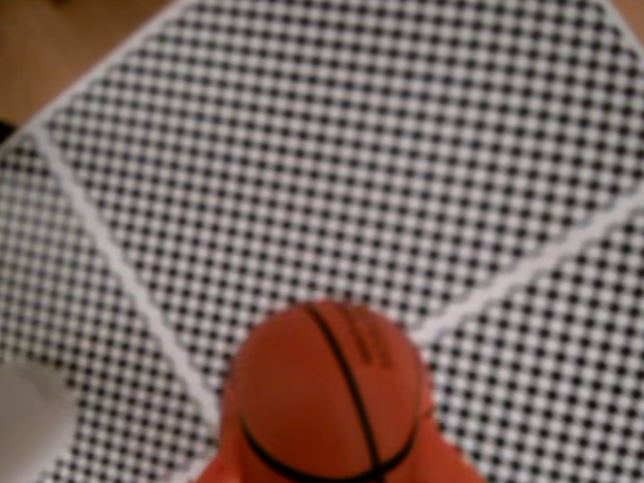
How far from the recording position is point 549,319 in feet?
0.563

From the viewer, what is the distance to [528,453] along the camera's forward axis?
17.1cm

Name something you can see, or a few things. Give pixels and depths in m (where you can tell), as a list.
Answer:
- orange-red basketball (327, 401)
- cup (18, 432): 0.152 m

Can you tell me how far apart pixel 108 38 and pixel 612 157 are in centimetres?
25.8

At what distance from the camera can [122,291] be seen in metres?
0.189

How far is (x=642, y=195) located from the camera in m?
0.166

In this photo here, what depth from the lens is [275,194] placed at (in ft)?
0.600

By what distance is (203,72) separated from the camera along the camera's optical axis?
18.6 cm

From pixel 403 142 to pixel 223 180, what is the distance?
9.3 centimetres

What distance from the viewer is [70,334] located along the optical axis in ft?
0.631

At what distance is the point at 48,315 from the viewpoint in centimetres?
19.3

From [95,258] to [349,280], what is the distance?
0.135 metres

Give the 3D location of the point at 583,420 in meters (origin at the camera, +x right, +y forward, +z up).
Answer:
(0.123, 0.169, -0.084)

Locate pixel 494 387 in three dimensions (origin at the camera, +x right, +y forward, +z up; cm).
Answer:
(8.2, 17.3, -7.0)

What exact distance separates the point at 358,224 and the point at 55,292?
16.8 centimetres
